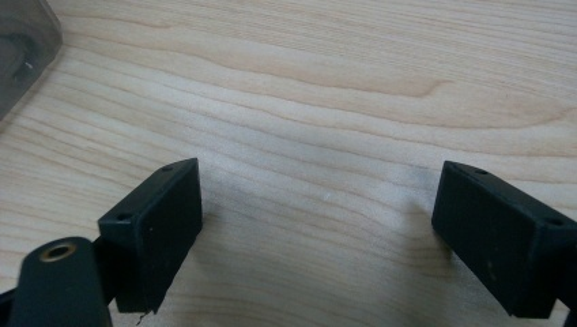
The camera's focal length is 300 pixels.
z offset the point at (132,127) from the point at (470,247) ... 4.5 cm.
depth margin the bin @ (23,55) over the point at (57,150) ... 2.2 cm.
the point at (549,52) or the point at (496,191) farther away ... The point at (549,52).
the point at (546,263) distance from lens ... 5.8 cm.
